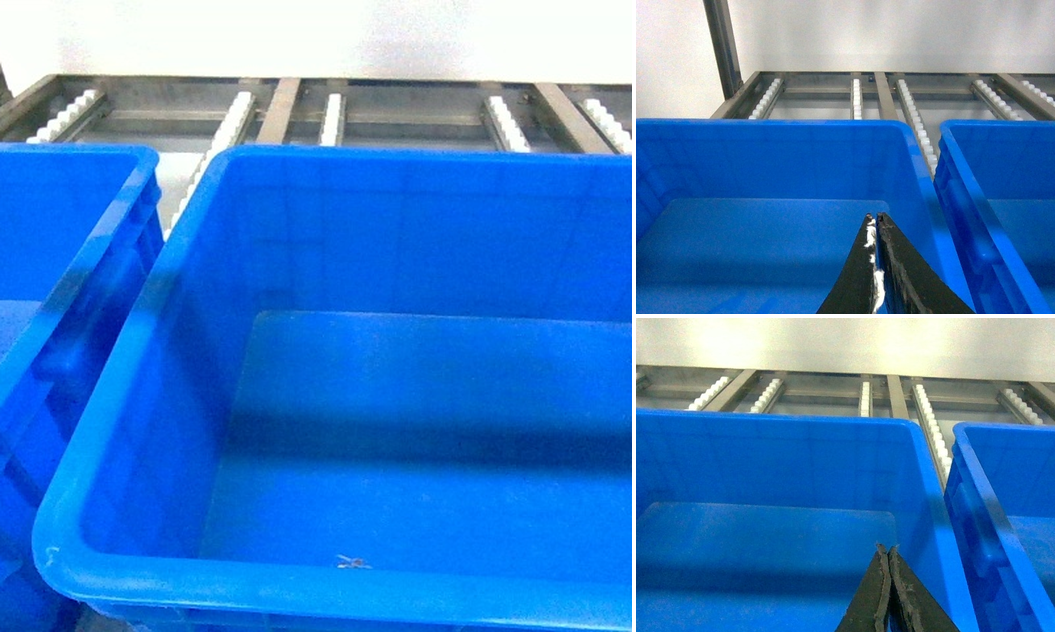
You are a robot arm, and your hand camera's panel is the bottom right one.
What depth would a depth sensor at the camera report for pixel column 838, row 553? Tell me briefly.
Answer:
It's about 427 millimetres away.
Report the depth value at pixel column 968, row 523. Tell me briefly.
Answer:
I'd estimate 315 millimetres.
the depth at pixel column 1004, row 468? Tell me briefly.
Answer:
The depth is 438 millimetres.
